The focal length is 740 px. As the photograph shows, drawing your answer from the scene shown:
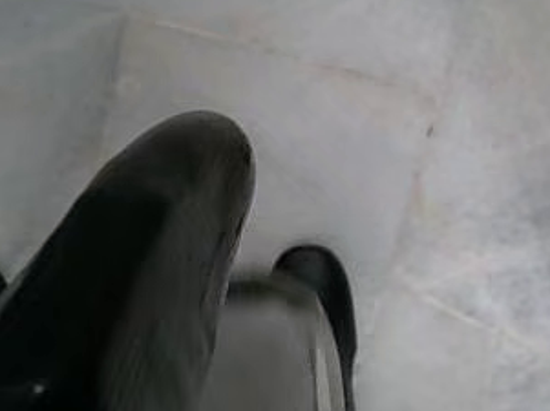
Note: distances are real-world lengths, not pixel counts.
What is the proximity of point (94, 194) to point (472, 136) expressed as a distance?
1.916 ft

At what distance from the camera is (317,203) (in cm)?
64.4

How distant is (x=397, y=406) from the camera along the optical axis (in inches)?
25.91

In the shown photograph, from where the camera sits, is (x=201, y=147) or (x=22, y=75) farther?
(x=22, y=75)

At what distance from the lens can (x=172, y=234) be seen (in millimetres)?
74

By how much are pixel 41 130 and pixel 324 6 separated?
0.868 feet

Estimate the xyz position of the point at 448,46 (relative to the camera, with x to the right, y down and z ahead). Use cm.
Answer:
(15.0, -13.7, 62.0)

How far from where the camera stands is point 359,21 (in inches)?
24.47

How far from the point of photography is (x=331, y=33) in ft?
2.050

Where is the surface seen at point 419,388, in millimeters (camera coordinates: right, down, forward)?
(129, 162, 654)

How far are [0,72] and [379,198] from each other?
339 mm

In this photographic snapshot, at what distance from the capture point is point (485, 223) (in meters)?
0.634

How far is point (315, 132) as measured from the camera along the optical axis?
63.8 centimetres

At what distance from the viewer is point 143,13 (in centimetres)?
63.9

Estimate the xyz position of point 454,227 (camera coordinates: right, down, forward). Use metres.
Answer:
(0.157, 0.019, 0.637)

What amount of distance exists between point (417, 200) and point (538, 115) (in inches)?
5.07

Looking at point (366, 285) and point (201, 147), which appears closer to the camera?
point (201, 147)

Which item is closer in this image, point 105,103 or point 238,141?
point 238,141

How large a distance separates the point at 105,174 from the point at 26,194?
2.030 ft

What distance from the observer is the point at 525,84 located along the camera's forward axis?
619mm

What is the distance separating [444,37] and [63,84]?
1.079 ft
